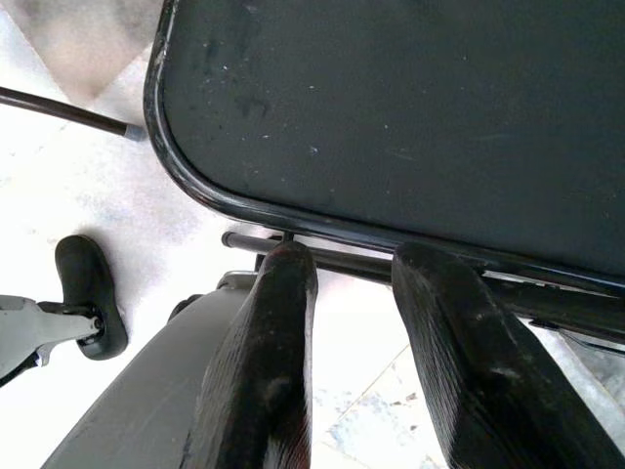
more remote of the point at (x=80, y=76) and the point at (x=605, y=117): point at (x=80, y=76)
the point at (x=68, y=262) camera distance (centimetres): 61.3
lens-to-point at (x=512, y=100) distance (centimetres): 21.3
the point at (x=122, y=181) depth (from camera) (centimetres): 63.1
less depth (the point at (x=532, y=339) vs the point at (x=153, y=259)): point at (x=532, y=339)
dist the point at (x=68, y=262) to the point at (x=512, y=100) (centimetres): 64.4
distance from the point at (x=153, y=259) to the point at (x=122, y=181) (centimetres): 13.6
